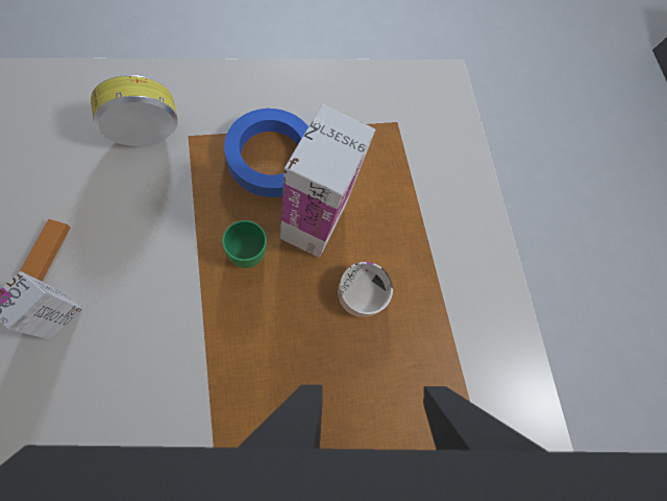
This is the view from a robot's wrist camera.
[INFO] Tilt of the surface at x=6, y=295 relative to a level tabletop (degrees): 0
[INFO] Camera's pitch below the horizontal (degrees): 69
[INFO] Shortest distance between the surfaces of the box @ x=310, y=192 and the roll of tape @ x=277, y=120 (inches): 0.3
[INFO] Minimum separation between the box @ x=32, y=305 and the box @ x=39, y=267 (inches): 0.8
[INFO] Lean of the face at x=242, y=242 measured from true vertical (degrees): 90
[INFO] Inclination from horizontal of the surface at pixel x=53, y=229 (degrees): 0
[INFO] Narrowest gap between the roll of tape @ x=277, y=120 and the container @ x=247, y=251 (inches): 1.9
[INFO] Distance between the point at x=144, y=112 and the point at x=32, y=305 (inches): 8.6
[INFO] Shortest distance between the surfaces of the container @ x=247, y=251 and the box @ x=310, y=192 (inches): 0.7
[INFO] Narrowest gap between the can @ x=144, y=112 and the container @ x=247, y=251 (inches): 5.5
